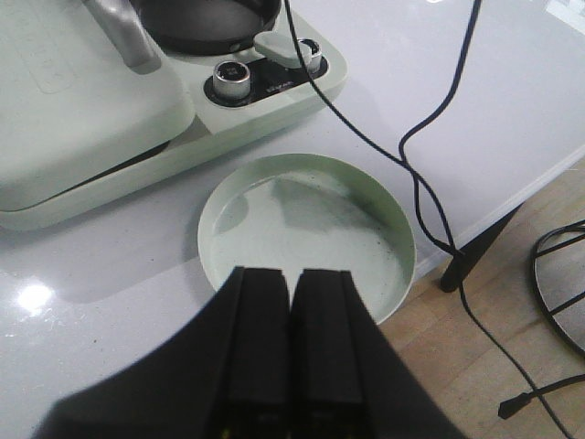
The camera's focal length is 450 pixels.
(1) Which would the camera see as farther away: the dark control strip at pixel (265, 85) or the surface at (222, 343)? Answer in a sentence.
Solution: The dark control strip at pixel (265, 85) is the more distant one.
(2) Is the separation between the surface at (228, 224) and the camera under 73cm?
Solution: Yes.
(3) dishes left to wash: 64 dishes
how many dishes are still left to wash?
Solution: there are 64 dishes left to wash.
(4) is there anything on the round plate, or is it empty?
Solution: it looks empty
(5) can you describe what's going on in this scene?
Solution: a pale green cooking appliance with knobs and a dark pan sits on a white table, with a round pale dish in front of it. A dark cable hangs across the view and down past the table edge to a wooden-looking floor. The dark gripper reaches in from the bottom, over the edge of the dish.
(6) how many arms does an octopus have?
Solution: eight arms
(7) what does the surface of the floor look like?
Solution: it's brownish with a wood-grain look.
